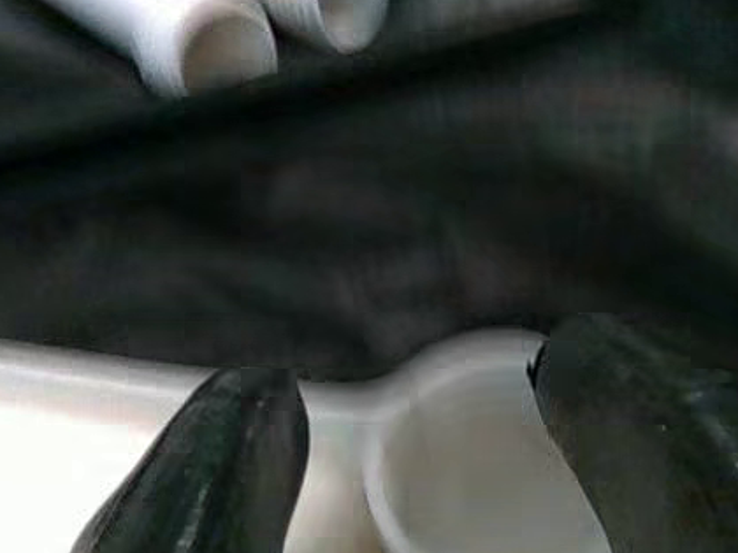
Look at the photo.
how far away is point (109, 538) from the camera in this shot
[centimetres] 6.4
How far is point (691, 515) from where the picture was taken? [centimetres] 6.7
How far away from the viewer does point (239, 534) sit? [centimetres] 6.7
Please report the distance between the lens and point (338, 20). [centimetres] 29.1
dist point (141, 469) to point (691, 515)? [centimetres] 5.4
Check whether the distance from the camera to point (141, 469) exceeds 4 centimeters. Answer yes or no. Yes
